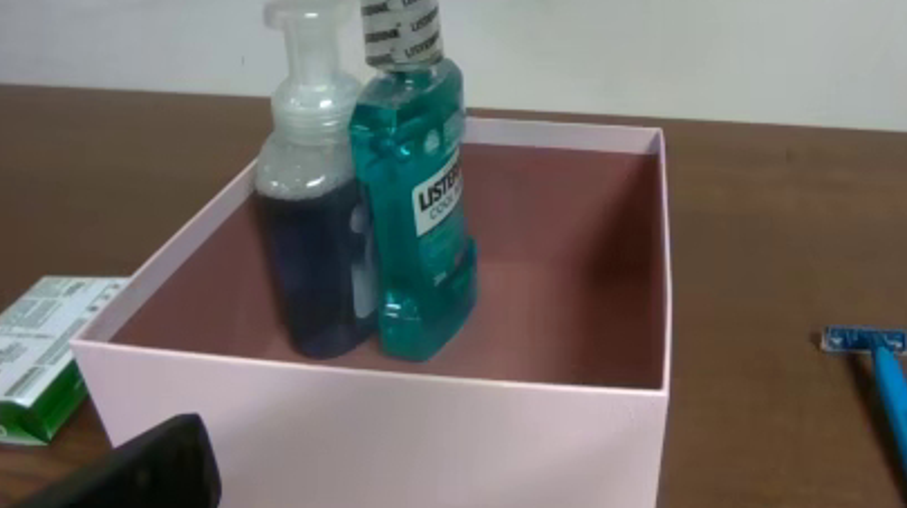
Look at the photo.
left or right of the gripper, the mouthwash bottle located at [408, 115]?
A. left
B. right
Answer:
A
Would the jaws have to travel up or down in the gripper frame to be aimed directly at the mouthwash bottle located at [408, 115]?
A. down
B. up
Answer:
A
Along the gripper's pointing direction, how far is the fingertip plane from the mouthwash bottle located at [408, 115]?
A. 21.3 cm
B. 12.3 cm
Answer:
A
